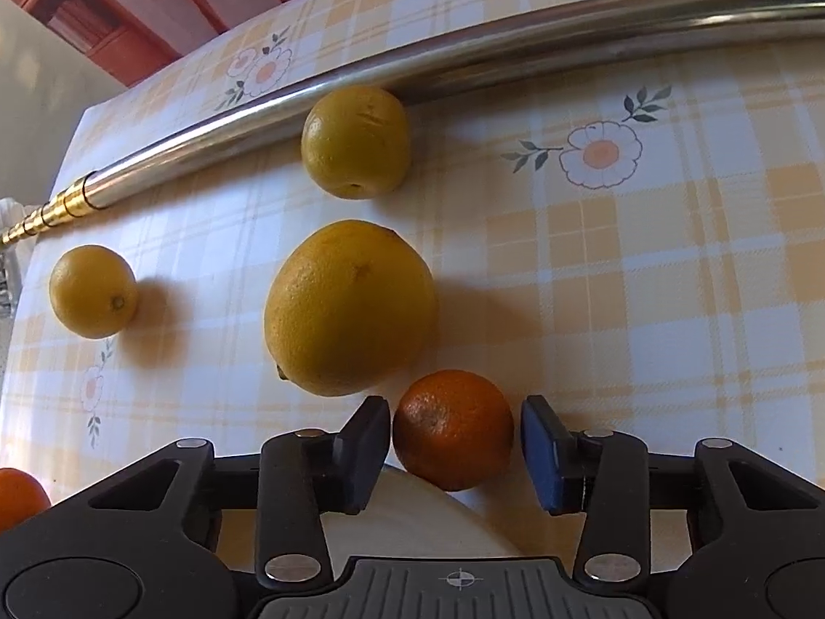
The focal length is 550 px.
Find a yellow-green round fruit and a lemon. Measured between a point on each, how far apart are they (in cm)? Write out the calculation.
Yellow-green round fruit: pixel (93, 289), depth: about 25.3 cm
Lemon: pixel (352, 302), depth: about 16.0 cm
Difference in the image plane: about 16.9 cm
Depth difference = 25.3 - 16.0 = 9.3 cm
Straight-line distance = sqrt(difference in the image plane^2 + depth difference^2) = sqrt(16.9^2 + 9.3^2) = 19.3 cm
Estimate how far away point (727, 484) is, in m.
0.07
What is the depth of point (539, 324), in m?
0.18
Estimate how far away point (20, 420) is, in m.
0.33
